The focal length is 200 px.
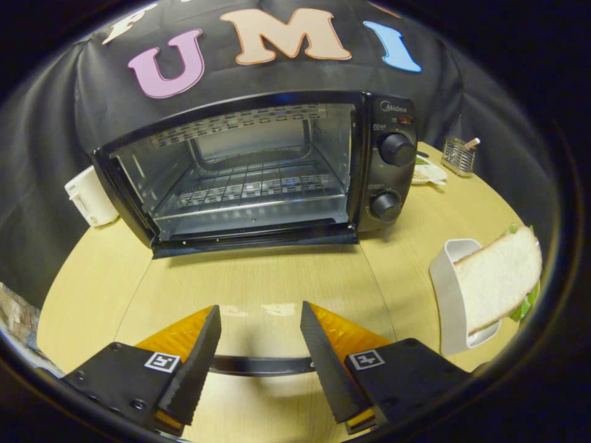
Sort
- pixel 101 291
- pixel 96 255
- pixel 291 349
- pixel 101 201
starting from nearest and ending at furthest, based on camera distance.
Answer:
pixel 291 349, pixel 101 291, pixel 96 255, pixel 101 201

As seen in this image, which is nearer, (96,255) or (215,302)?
(215,302)

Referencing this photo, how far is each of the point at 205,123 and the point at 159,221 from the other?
6.41 inches

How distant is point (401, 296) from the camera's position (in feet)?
0.53

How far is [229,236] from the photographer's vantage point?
0.720ft

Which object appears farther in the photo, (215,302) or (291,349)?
(215,302)

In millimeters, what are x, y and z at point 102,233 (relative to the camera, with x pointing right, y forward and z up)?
(-447, 309, -27)

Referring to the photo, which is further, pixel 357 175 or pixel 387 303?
pixel 357 175

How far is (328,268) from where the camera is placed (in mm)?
213

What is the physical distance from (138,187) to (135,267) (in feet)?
0.45

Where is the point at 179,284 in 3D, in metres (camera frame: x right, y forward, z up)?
(-0.133, 0.196, -0.085)

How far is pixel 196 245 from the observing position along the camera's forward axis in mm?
215

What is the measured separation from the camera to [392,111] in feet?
0.47

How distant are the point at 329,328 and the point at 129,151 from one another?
26.3 cm

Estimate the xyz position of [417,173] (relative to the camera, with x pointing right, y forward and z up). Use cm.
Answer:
(27.6, 37.8, 12.3)

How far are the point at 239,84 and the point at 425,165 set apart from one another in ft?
1.90

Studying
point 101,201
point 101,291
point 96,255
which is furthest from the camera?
point 101,201

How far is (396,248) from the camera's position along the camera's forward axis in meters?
0.22

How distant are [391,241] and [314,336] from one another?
0.582ft

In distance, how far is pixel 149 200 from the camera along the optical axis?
20.6 centimetres

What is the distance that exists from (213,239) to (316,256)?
0.12 metres

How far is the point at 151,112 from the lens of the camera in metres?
0.47

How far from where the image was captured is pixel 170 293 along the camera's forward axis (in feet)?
0.60
